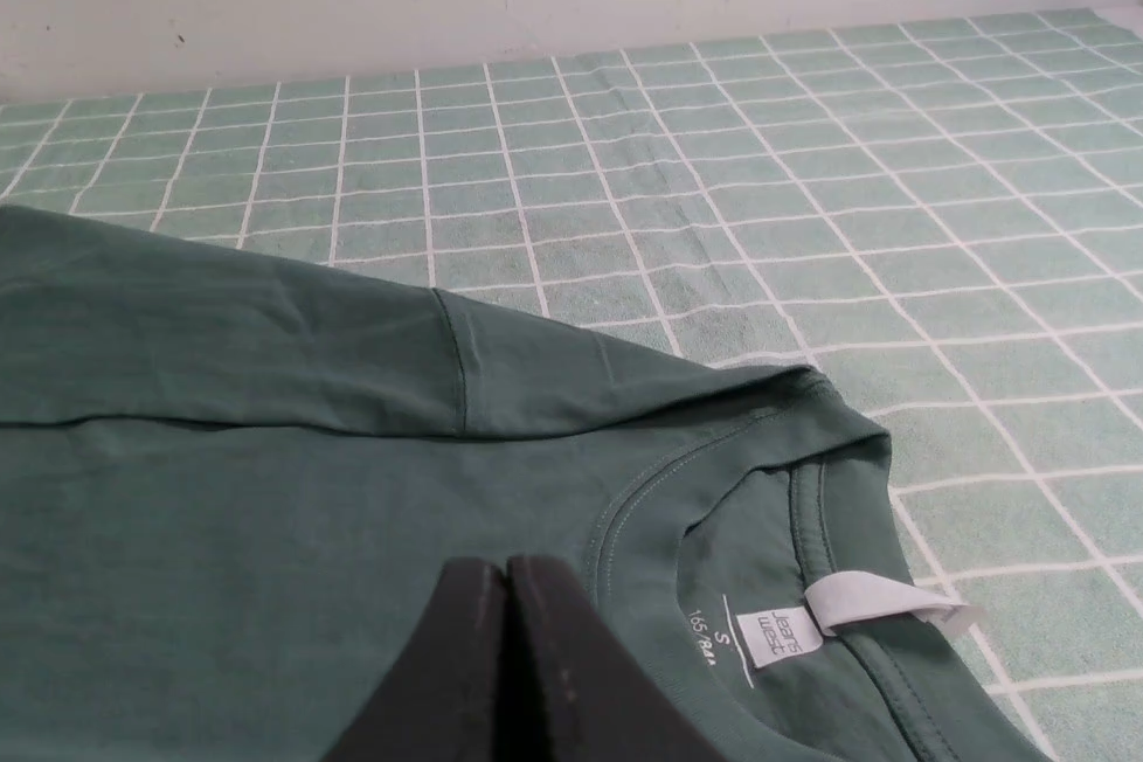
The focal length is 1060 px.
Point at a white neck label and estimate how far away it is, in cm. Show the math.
Pixel: (880, 605)
Edge pixels: (807, 600), (965, 605)
Apparent size = √((965 − 807)² + (605 − 600)²) = 158 px
Actual size ≈ 4.5 cm
Depth = focal length × actual size ÷ apparent size = 1060 × 4.5 ÷ 158 = 30.2 cm
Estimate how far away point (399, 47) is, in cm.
74.4
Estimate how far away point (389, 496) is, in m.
0.369
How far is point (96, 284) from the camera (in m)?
0.479
